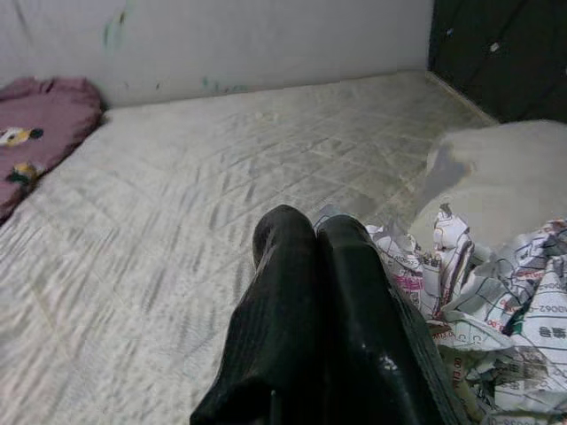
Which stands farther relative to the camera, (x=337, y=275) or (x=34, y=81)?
(x=34, y=81)

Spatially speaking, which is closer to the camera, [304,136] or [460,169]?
[460,169]

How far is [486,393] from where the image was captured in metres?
0.097

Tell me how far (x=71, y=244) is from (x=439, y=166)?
27.66 inches

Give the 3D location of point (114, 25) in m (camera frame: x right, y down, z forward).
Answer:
(-0.572, -0.633, 1.224)

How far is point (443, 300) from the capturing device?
11.4cm

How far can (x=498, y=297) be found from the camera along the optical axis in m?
0.112

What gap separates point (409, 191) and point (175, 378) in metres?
0.535

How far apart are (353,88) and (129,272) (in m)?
0.930

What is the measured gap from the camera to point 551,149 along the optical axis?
48.2cm

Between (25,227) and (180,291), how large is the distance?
0.463m

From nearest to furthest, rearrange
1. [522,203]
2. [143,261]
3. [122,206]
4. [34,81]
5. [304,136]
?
[522,203], [143,261], [122,206], [304,136], [34,81]

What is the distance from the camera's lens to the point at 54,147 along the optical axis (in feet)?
3.487

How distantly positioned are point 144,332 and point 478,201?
0.483 metres

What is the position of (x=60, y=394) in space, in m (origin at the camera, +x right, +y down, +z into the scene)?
(-0.283, 0.234, 0.461)

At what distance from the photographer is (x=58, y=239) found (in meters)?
0.735

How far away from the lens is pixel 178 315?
53.9cm

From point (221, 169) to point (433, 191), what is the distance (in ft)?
1.715

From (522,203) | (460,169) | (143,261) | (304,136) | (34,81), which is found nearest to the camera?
(522,203)

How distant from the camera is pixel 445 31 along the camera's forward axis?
1.102 metres

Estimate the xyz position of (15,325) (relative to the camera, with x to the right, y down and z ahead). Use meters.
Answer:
(-0.419, 0.180, 0.567)

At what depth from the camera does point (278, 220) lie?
3.53 inches

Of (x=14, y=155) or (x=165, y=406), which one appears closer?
(x=165, y=406)
